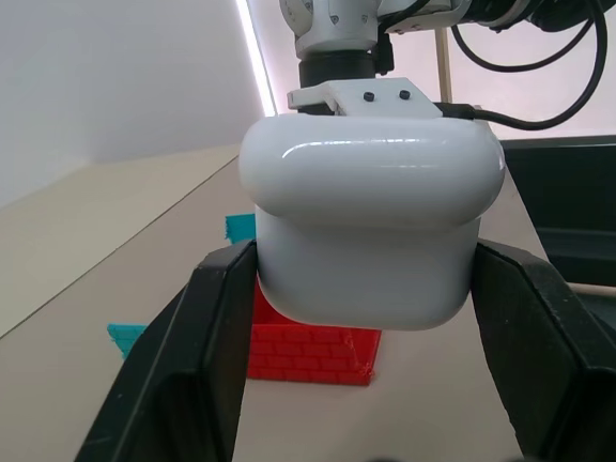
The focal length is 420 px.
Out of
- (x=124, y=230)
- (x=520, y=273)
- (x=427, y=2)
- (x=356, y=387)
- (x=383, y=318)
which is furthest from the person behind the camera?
(x=124, y=230)

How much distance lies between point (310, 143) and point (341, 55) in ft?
0.63

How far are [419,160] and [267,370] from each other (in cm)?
16.1

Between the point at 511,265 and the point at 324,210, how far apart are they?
37 mm

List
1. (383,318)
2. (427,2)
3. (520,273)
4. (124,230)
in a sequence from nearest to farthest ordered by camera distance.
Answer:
1. (520,273)
2. (383,318)
3. (427,2)
4. (124,230)

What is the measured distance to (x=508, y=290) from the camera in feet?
0.25

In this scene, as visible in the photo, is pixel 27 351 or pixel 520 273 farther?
pixel 27 351

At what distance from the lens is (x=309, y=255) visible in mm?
93

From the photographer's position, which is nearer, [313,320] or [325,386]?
[313,320]

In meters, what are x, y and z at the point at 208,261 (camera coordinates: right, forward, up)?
(-0.020, 0.085, -0.006)

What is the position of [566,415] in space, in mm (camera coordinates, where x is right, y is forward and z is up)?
(39, 61, -28)

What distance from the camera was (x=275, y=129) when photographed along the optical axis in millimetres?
80

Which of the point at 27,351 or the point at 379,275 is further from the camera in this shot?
the point at 27,351

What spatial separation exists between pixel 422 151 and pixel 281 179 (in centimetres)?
2.6

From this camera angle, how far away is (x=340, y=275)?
0.309 ft

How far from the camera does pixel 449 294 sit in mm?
91

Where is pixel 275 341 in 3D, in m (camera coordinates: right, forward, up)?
(-0.015, 0.200, -0.052)

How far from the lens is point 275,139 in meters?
0.08

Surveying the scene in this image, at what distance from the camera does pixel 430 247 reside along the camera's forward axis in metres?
0.09

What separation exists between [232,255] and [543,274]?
60mm

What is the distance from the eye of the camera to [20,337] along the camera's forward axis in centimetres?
31.3

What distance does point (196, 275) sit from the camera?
78 millimetres
